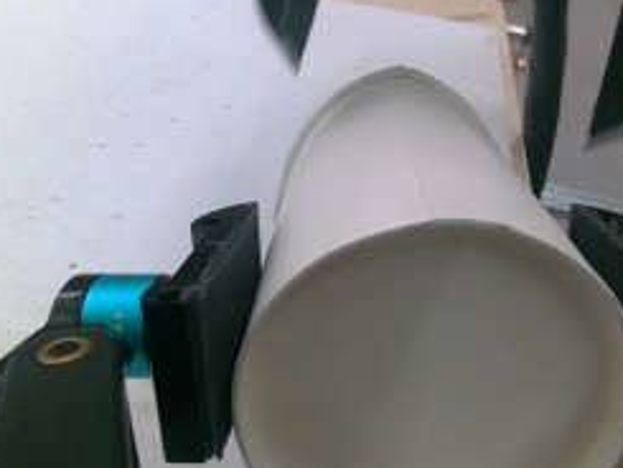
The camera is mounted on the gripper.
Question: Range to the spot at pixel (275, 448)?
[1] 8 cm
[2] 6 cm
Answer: [1] 8 cm

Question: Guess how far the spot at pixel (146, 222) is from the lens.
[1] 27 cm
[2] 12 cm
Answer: [1] 27 cm

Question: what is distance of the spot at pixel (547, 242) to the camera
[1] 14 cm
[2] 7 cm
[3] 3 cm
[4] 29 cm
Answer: [2] 7 cm

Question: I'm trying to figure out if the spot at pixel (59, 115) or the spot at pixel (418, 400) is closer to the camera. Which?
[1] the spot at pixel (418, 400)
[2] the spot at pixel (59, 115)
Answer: [1] the spot at pixel (418, 400)

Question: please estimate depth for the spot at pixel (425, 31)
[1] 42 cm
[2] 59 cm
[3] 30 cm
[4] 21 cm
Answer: [1] 42 cm

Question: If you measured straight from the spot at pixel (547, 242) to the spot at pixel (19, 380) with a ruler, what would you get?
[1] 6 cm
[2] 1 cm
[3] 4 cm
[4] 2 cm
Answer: [1] 6 cm

